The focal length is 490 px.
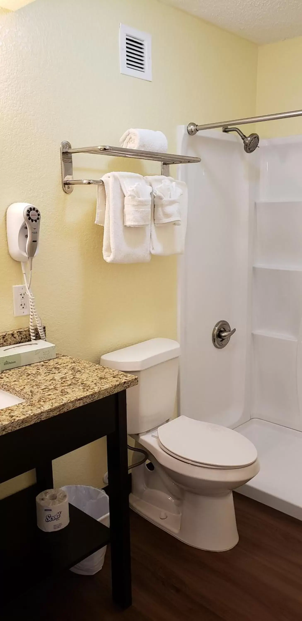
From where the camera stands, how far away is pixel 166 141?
206 centimetres

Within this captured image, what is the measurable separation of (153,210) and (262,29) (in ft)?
4.13

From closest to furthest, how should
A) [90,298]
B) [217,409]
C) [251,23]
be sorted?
[90,298] → [251,23] → [217,409]

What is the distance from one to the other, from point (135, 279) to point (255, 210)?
1070 millimetres

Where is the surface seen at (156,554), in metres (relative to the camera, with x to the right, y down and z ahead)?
(0.02, 0.97, 1.96)

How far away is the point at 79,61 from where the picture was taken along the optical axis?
1867 mm

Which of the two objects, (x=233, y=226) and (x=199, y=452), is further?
(x=233, y=226)

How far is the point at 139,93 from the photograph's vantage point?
2.13 meters

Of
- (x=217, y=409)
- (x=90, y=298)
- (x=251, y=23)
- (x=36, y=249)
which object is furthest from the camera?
(x=217, y=409)

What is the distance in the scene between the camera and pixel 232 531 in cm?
201

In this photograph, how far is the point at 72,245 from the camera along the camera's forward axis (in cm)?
193

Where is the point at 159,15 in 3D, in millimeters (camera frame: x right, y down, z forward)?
(37, -1293, 2164)

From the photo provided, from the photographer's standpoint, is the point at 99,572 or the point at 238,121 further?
the point at 238,121

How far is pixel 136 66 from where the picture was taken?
6.85ft

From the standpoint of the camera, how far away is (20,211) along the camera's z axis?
5.38 feet

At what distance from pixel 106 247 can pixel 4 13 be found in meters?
0.84

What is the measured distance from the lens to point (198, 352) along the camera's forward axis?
267cm

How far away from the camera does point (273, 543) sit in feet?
6.66

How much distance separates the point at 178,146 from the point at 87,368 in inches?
49.5

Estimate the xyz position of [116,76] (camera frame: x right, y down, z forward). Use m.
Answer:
(-0.14, -0.96, 2.02)

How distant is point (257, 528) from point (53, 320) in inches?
49.2

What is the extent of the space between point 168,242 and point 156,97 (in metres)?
0.67

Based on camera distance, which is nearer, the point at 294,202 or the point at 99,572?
the point at 99,572
